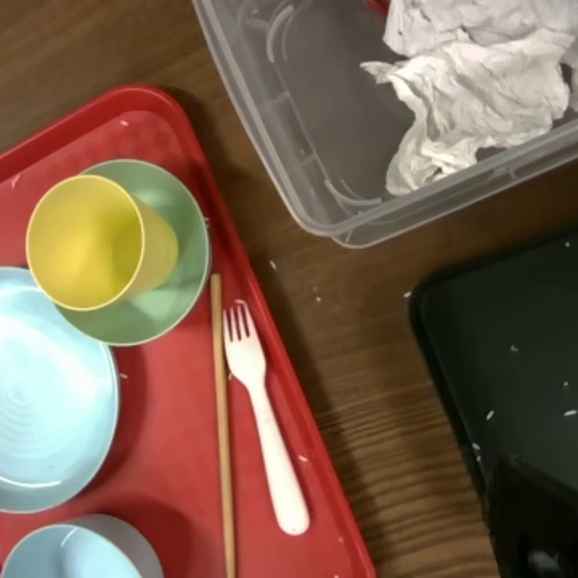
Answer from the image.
To be level with the black tray at pixel x=508, y=312, the gripper must still advance 21.5 cm.
To be level with the green saucer at pixel x=140, y=318, the gripper must still advance 23.0 cm.
The green saucer at pixel x=140, y=318 is positioned to the gripper's left.
